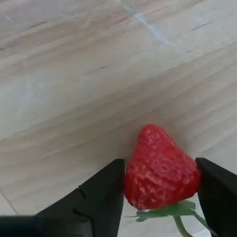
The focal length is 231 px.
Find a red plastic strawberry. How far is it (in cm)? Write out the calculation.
Pixel: (159, 167)
Endpoints: (128, 201), (181, 148)
Apparent size = √((181 - 128)² + (201 - 148)²) = 75 px
Physical size ≈ 3.0 cm
Distance from the camera = focal length · physical size / apparent size = 231 · 3.0 / 75 = 9.2 cm
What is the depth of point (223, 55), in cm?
10.2
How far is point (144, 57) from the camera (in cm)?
9.5
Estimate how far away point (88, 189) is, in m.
0.072
